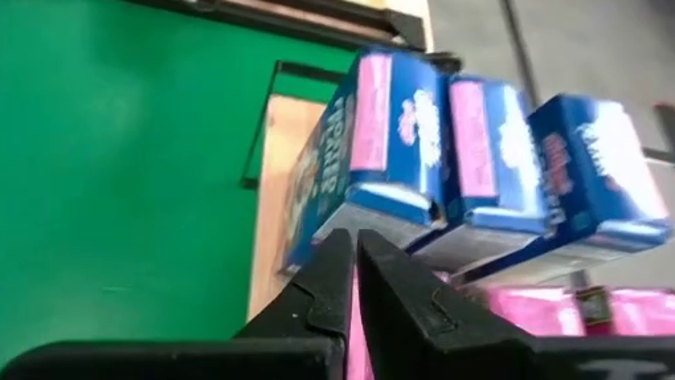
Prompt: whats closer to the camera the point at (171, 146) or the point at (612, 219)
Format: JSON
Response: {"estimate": "point at (612, 219)"}

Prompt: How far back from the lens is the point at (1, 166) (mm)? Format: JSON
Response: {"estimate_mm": 362}

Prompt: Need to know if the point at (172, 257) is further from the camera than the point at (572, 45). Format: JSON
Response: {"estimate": false}

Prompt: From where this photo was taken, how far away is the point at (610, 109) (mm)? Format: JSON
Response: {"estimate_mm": 217}

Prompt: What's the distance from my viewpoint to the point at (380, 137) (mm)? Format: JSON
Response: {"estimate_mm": 160}

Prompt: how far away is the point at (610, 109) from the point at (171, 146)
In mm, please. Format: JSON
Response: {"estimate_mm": 365}

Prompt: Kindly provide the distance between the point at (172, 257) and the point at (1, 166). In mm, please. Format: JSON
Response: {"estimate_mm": 168}

